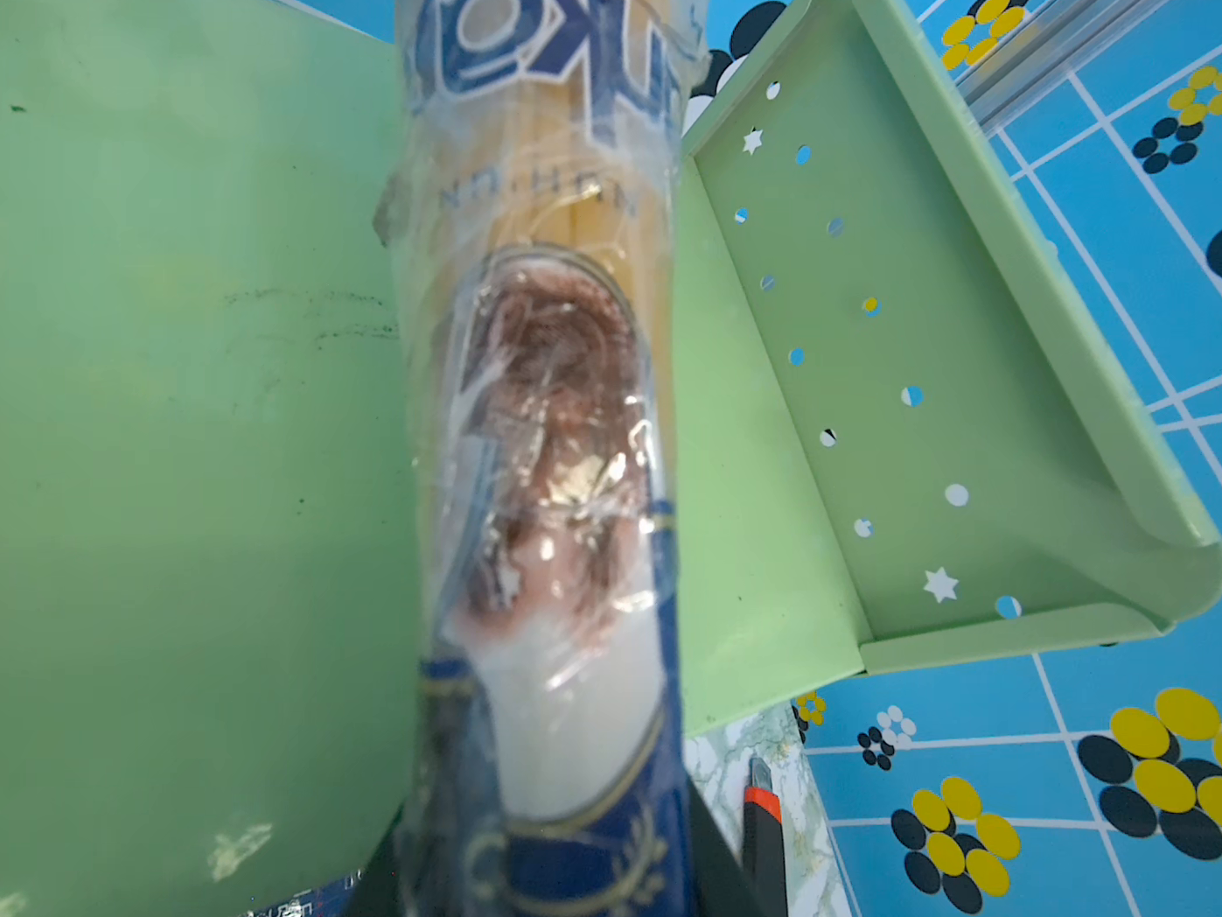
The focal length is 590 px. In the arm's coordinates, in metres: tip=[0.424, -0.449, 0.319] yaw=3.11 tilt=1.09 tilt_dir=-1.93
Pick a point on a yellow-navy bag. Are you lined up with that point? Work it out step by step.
Yellow-navy bag: pixel (547, 356)
Where the gripper would land if lowered vertically: (476, 779)
Offset right in the image ≈ -0.028 m (measured in the arm's xy plane; from this camera angle, the point appears right of the landing spot)
Offset up in the image ≈ 0.036 m
Image right, in the arm's axes = (cos(yaw), sin(yaw)) = (cos(3.11), sin(3.11)) = (-1.000, 0.032)
Image up, in the arm's axes = (-sin(yaw), cos(yaw)) = (-0.032, -1.000)
Move = offset right * image right + offset up * image up = -0.028 * (-1.000, 0.032) + 0.036 * (-0.032, -1.000) = (0.027, -0.037) m
New position = tip + move = (0.424, -0.449) + (0.027, -0.037) = (0.451, -0.486) m
Length of the move = sqrt(0.027^2 + (-0.037)^2) = 0.046 m
Lined up (within 0.02 m)? 0.046 >= 0.02, so no
